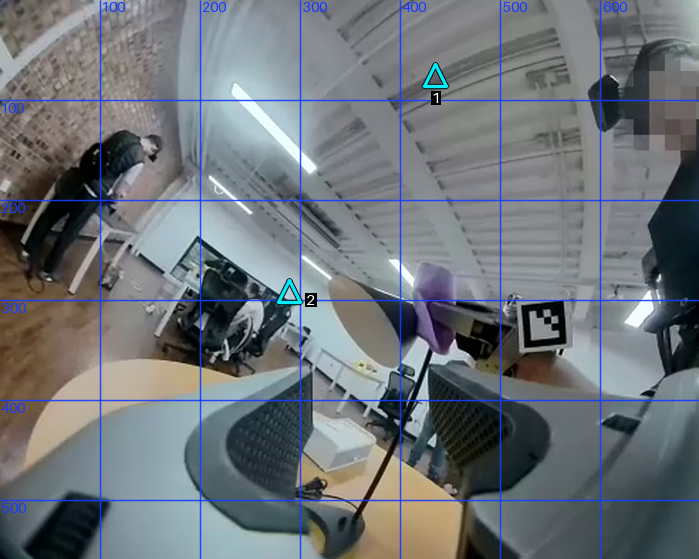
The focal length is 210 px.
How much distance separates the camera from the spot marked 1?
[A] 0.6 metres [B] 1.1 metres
[B]
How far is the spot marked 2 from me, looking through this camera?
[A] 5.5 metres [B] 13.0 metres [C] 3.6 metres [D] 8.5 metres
[A]
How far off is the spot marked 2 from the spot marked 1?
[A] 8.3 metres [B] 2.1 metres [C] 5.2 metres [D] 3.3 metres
[C]
